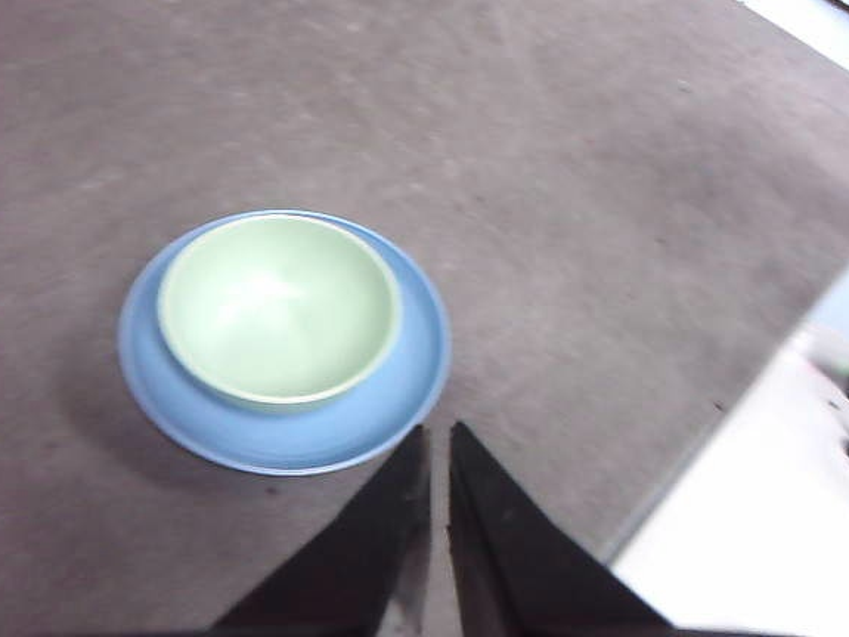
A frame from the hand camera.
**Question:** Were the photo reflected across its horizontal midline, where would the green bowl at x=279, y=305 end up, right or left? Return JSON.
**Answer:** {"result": "left"}

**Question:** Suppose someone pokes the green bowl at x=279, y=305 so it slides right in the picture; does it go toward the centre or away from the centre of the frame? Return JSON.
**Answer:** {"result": "toward the centre"}

